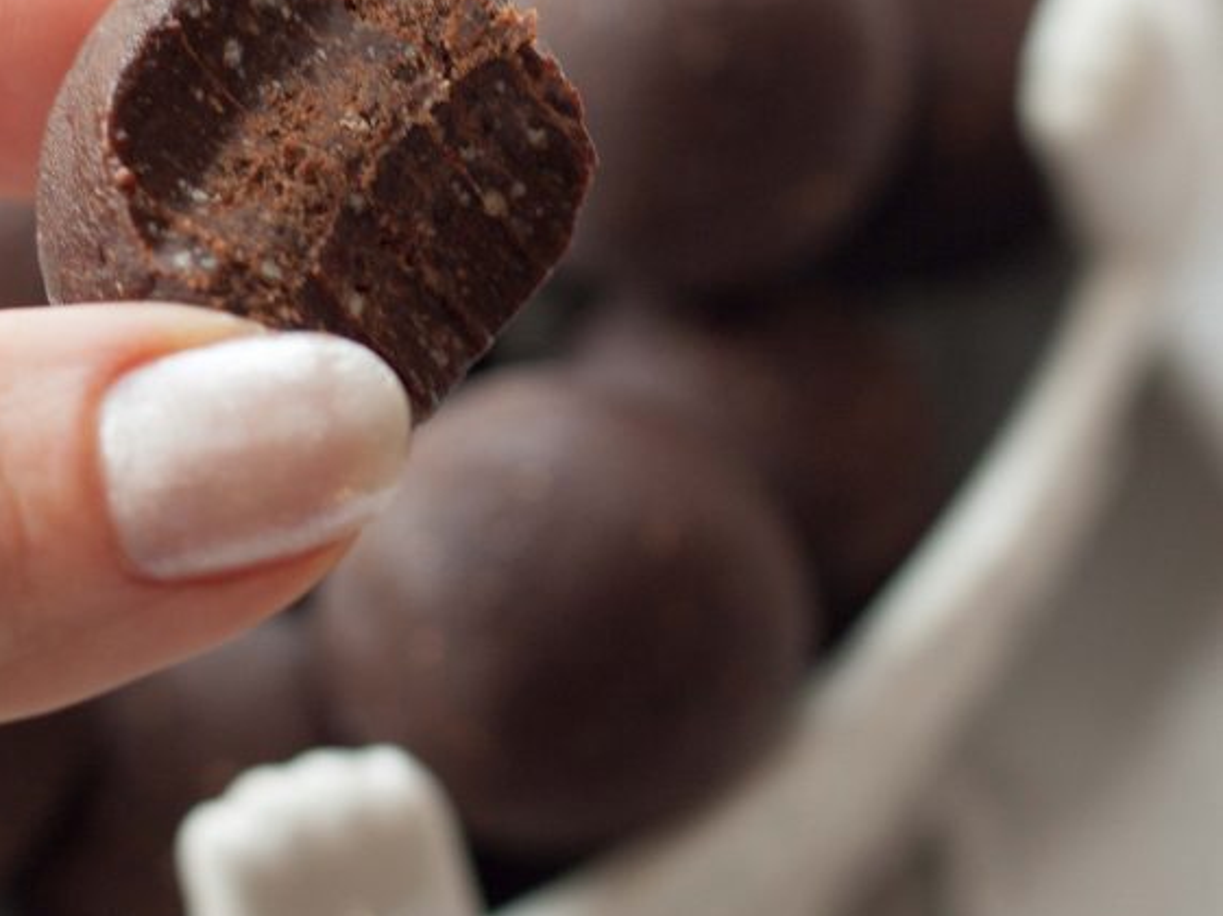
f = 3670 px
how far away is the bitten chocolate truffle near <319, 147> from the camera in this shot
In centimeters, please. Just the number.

17.0

